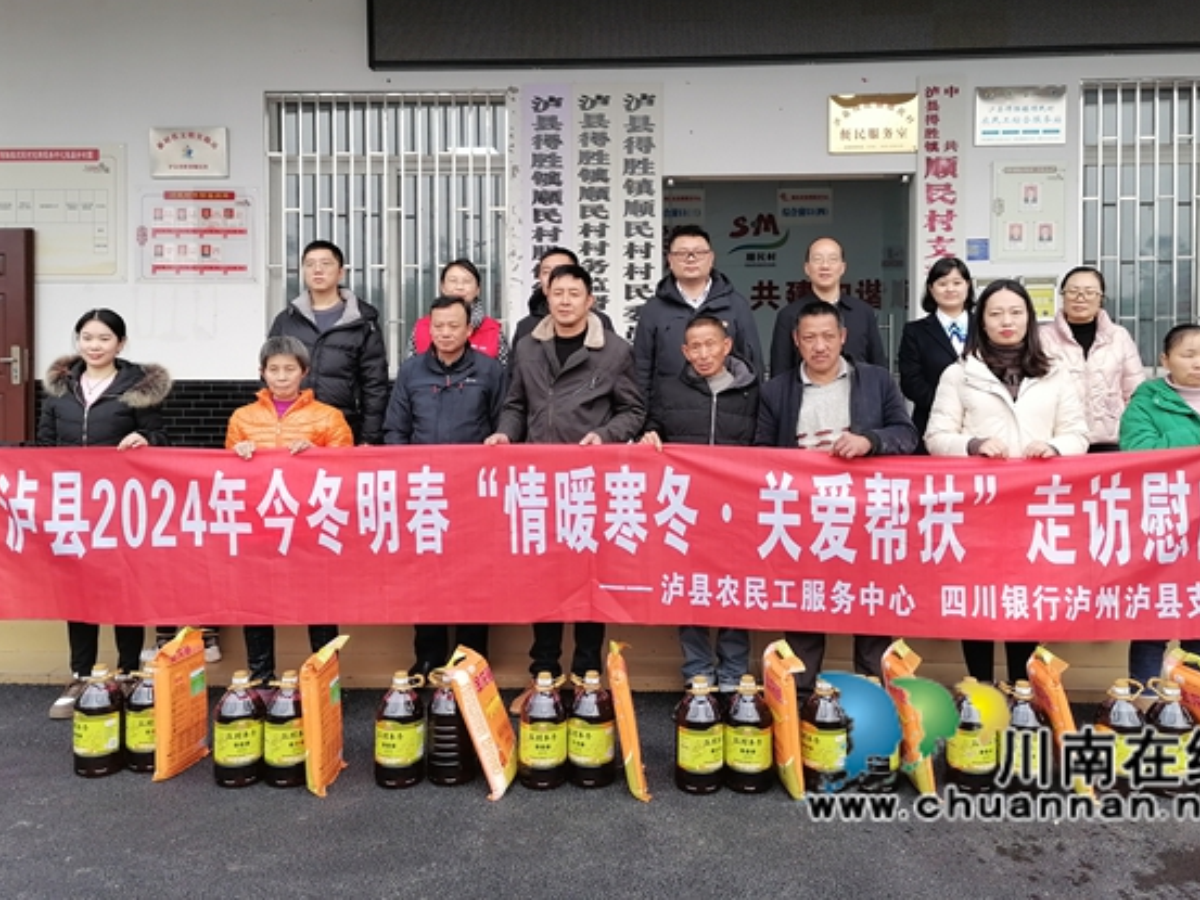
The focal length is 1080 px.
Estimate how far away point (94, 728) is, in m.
3.405
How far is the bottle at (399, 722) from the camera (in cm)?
343.0
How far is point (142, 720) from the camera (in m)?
3.405
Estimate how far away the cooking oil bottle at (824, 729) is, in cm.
341.0
